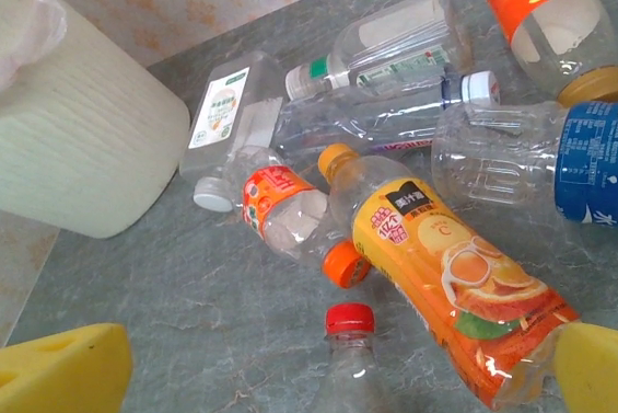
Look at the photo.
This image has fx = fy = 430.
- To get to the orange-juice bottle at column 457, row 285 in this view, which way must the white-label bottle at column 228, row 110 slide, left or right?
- right
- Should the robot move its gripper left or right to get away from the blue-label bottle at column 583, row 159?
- left
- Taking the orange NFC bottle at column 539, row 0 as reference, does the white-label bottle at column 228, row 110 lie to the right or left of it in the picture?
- left
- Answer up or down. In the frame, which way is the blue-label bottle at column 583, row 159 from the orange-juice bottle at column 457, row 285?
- up
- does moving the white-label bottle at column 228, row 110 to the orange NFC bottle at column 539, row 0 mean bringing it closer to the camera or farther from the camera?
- closer
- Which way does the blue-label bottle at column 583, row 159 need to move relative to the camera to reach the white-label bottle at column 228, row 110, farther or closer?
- farther
